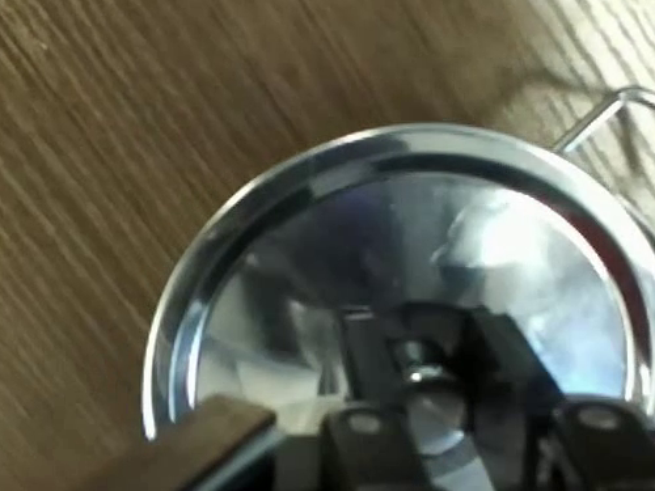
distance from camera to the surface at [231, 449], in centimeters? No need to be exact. 12
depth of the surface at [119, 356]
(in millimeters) 214
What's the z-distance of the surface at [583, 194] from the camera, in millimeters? 179
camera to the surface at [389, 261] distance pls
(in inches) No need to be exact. 7
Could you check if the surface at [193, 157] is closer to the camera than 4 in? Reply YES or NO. NO.
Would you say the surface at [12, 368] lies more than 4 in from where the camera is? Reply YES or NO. YES.
